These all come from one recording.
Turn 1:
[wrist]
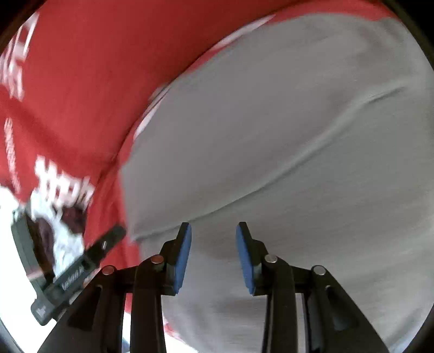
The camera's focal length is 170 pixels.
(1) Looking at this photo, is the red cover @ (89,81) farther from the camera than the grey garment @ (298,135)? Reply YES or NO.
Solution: YES
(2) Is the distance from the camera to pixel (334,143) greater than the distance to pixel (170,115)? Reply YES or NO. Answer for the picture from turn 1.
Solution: NO
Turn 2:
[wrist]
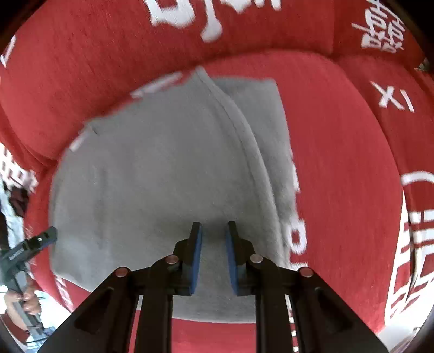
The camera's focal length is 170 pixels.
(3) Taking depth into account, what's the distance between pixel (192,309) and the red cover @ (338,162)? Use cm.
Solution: 20.4 cm
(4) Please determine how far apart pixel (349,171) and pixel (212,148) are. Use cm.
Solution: 14.5 cm
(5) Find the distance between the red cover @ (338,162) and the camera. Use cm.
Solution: 13.4 cm
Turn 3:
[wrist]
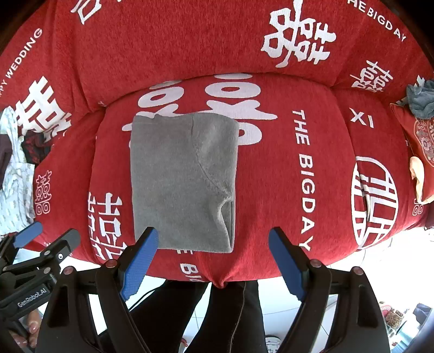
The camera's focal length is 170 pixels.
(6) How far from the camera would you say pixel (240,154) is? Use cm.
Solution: 35.2 cm
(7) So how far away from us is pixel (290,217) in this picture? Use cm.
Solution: 32.6 cm
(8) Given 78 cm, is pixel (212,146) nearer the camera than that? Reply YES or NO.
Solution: YES
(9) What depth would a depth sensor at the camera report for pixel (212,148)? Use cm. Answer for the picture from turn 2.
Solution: 16.5 cm
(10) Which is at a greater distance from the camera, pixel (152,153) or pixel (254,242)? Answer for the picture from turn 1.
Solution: pixel (152,153)
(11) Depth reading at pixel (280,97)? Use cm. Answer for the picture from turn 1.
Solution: 12.6 cm
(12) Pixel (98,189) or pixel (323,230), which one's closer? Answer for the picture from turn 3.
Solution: pixel (323,230)
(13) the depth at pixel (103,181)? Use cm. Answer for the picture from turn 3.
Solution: 39.7 cm
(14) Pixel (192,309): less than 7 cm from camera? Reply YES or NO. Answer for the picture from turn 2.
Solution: NO
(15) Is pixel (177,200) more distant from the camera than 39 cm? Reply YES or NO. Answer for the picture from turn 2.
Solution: NO
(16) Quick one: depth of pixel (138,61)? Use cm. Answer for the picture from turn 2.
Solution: 18.0 cm
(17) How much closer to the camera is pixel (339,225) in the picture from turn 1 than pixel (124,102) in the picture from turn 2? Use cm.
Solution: 16.9 cm
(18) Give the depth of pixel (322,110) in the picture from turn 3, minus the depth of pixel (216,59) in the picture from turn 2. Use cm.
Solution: 14.3 cm
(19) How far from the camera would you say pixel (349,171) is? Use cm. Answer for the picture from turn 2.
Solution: 12.9 cm
